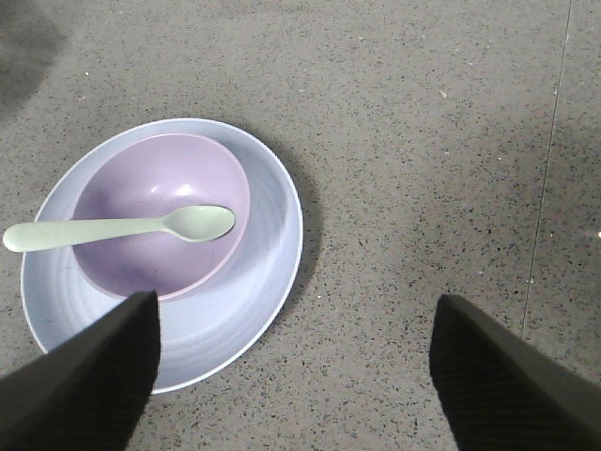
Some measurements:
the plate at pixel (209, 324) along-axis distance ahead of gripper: 0.19 meters
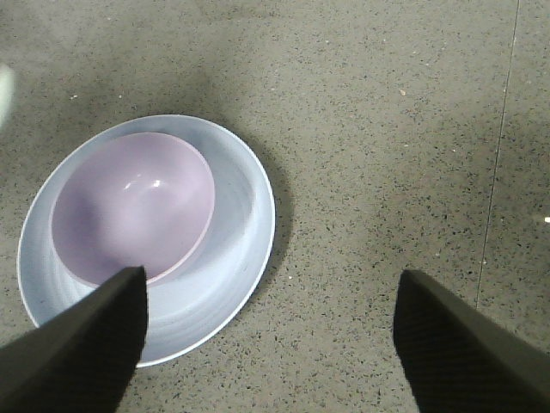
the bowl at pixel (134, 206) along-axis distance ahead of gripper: 0.26 meters
